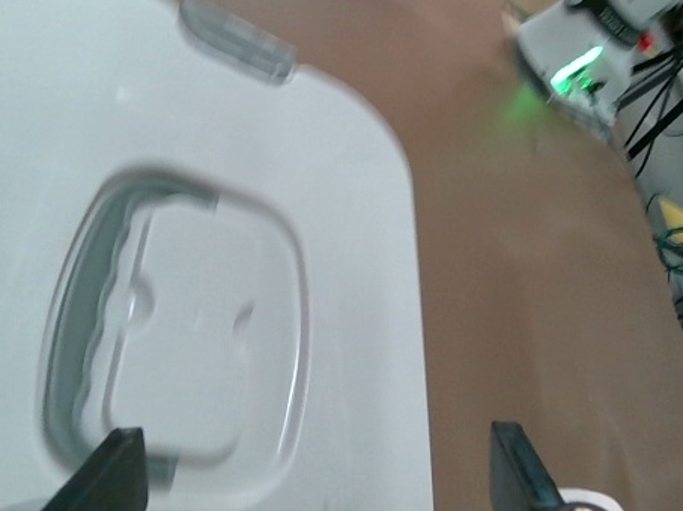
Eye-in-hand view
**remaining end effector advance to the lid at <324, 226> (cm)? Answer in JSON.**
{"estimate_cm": 14.5}

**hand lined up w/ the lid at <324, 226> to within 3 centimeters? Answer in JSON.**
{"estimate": false}

